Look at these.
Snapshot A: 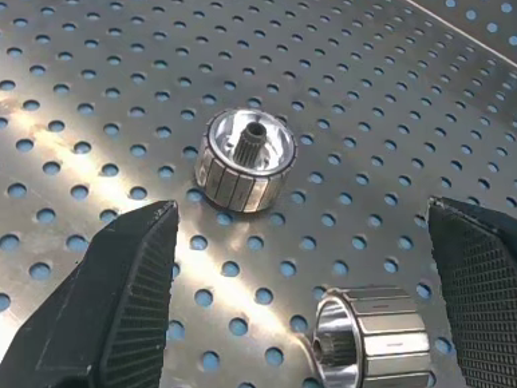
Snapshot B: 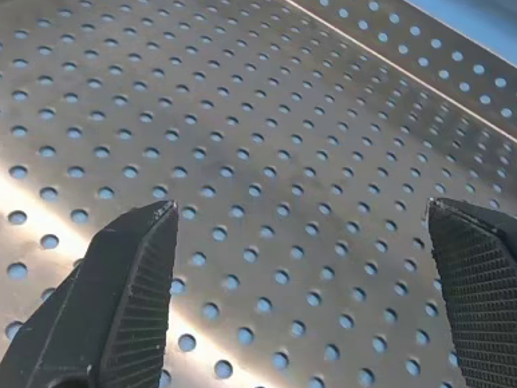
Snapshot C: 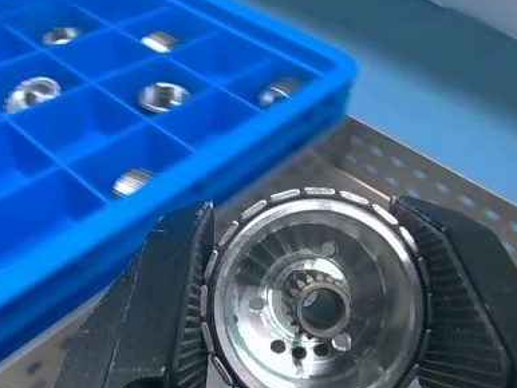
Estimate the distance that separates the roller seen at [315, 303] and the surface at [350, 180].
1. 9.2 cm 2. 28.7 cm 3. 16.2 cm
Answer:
2. 28.7 cm
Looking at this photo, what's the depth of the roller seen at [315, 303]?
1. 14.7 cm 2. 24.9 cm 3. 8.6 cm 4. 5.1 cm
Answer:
3. 8.6 cm
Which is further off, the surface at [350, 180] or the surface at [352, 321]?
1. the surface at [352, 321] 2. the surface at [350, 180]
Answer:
2. the surface at [350, 180]
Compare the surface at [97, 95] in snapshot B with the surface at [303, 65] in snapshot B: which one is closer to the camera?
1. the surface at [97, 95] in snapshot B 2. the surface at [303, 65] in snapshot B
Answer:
1. the surface at [97, 95] in snapshot B
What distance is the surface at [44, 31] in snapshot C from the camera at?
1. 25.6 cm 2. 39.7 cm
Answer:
2. 39.7 cm
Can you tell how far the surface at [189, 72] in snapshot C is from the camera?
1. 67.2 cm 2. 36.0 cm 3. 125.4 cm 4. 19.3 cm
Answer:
2. 36.0 cm
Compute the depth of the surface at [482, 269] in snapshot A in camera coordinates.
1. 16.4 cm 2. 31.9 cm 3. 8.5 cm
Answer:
3. 8.5 cm
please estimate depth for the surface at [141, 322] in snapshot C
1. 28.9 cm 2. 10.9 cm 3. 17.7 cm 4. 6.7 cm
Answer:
4. 6.7 cm
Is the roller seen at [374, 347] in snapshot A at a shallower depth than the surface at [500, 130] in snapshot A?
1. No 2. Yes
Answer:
2. Yes
